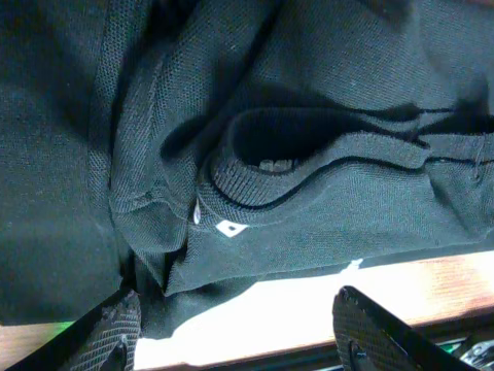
To land the fingertips on the black garment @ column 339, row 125, translate the gripper 1.7 inches to the right, 1.4 inches up and 2.4 inches forward.
